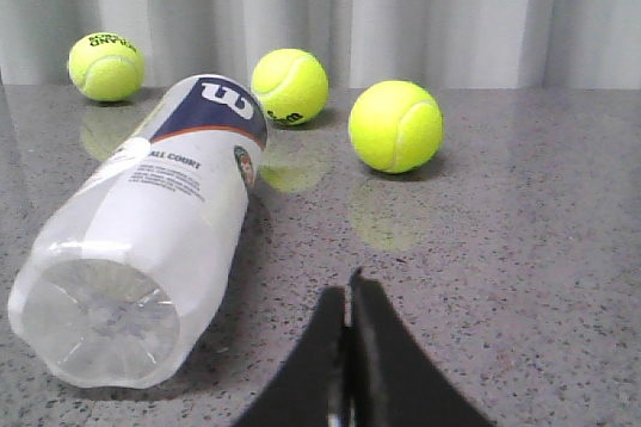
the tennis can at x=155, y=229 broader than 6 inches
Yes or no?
No
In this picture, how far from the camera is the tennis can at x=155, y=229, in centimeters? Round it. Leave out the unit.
22
